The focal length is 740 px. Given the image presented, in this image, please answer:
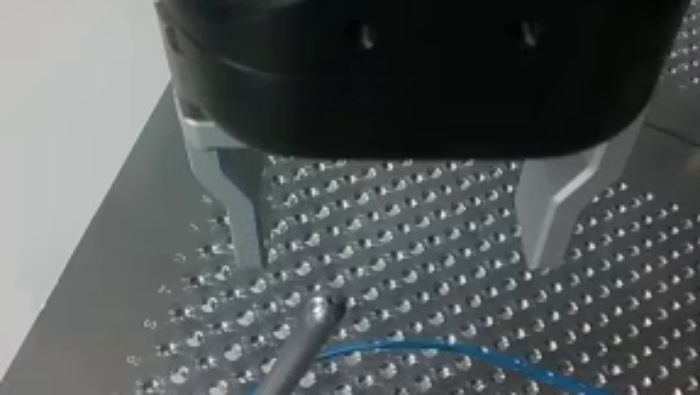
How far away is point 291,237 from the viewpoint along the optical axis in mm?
415

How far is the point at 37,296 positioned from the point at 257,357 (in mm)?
111

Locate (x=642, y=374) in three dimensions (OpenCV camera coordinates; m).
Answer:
(0.171, 0.103, 0.433)

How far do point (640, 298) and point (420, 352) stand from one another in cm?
15.7

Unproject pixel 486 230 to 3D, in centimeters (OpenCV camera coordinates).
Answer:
(8.4, 2.0, 45.8)

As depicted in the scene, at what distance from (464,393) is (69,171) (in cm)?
24.4

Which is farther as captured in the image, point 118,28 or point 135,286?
point 118,28

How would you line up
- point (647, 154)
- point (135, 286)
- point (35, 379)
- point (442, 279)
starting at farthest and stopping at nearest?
point (647, 154) → point (442, 279) → point (135, 286) → point (35, 379)

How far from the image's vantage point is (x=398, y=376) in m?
0.389

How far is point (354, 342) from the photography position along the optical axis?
39.2cm

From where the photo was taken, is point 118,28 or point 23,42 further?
point 118,28

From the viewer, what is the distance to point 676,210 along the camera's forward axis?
515 mm

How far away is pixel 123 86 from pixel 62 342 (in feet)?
0.544

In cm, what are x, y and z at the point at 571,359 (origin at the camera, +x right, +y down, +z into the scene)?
(12.7, 9.3, 42.5)

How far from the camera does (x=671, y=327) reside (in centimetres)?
45.8

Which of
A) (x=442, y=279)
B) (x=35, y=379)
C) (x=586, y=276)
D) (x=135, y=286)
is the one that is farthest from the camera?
(x=586, y=276)

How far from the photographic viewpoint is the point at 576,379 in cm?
41.8

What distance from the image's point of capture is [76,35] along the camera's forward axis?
45.6cm

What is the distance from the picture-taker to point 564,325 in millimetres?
436

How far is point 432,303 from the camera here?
41.9 centimetres

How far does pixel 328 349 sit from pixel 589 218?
0.208m

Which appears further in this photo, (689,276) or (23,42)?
(689,276)

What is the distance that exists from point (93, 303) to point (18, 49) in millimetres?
170
